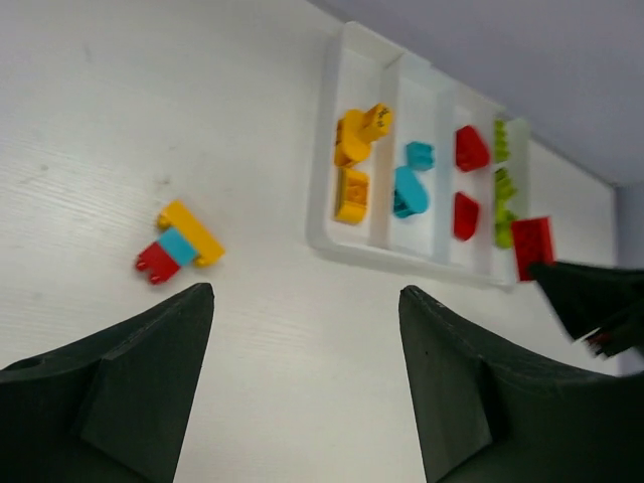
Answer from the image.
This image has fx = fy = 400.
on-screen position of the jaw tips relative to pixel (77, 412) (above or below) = above
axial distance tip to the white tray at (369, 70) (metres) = 0.419
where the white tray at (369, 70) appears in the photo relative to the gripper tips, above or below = above
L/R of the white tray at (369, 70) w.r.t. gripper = right
